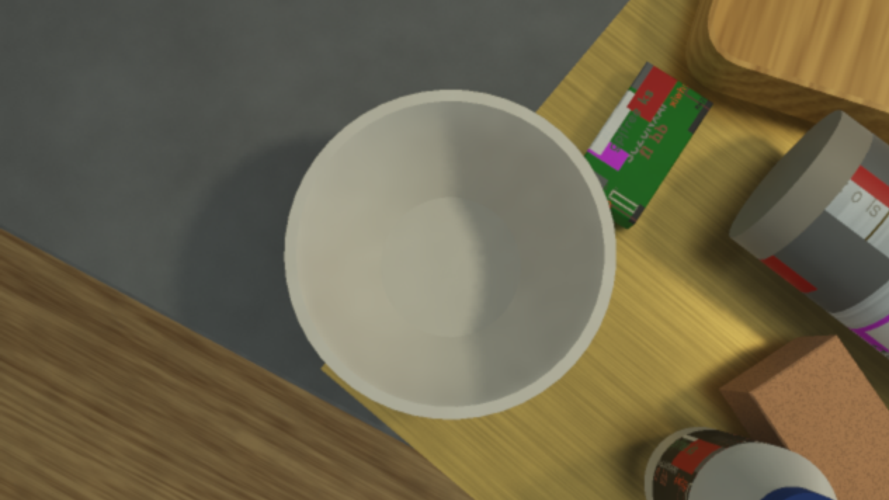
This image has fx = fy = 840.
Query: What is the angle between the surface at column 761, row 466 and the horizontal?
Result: Approximately 61 degrees.
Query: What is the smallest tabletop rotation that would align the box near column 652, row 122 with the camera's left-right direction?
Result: Approximately 56 degrees.
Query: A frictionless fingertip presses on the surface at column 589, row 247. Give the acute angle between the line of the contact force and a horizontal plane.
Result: Approximately 14 degrees.
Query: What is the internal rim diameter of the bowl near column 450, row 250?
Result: Approximately 0.119m.
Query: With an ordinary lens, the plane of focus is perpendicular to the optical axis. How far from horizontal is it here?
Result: Approximately 7 degrees.
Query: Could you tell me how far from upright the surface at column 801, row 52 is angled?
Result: Approximately 90 degrees.
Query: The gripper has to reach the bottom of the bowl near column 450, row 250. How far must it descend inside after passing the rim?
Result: Approximately 0.058m.
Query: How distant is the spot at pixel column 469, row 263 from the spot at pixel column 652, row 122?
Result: Approximately 0.103m.
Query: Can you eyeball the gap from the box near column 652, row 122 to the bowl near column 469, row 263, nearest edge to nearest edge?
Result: Approximately 0.014m.
